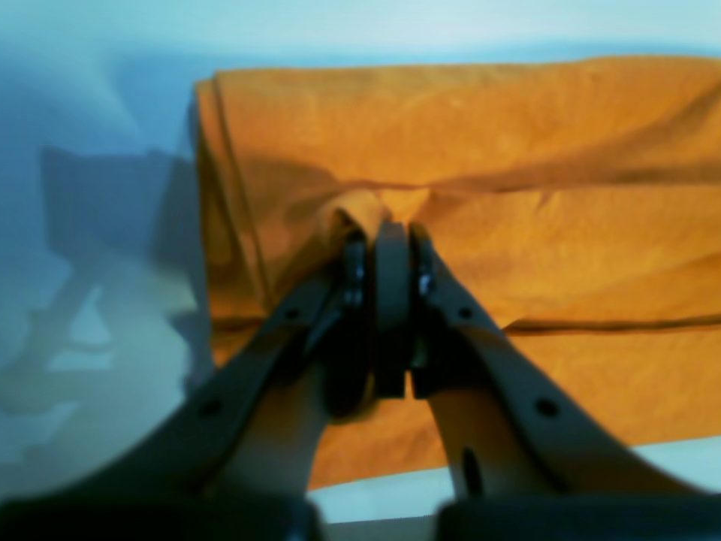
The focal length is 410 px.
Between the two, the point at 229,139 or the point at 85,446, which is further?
the point at 85,446

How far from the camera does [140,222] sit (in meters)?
0.148

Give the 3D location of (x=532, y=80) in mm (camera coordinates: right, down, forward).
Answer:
(59, -64, 136)

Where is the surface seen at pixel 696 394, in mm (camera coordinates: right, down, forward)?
(157, 58, 179)

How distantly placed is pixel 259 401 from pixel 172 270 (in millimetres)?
105

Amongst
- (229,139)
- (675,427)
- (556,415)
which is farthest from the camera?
(675,427)

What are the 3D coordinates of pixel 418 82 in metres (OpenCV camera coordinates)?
(0.019, -0.062, 0.134)

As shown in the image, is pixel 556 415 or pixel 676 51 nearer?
pixel 556 415

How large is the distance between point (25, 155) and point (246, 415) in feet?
0.428

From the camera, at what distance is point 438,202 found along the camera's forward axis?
0.136 metres

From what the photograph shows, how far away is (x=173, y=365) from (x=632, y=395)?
200mm

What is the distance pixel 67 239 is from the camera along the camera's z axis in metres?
0.149

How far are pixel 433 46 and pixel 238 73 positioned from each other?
6.4 centimetres

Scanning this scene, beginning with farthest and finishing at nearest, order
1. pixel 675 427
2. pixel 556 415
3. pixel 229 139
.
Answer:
pixel 675 427, pixel 229 139, pixel 556 415

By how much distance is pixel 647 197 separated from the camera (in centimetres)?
14.0

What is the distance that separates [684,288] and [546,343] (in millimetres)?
62

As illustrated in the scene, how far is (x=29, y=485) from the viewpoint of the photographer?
193mm

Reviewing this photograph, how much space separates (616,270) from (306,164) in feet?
0.399

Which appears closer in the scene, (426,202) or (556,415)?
(556,415)

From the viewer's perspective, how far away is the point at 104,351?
16.7cm

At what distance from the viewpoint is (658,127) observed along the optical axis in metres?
0.138

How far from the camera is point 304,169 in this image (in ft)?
0.419

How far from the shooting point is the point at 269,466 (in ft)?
0.235
